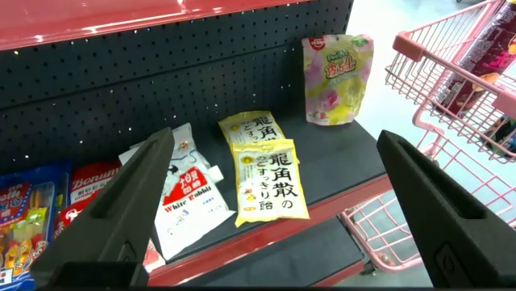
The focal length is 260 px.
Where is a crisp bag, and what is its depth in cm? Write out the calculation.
Location: (337, 55)
Edge pixels: (337, 35), (337, 124)
Apparent size = 124 − 35 = 89 px
Physical size ≈ 20.2 cm
Distance = focal length × physical size ÷ apparent size = 260 × 20.2 ÷ 89 = 59.0 cm
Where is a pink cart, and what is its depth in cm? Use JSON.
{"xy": [391, 245], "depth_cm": 88.5}
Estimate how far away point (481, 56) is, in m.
0.46
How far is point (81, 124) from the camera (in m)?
0.53
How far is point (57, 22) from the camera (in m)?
0.15
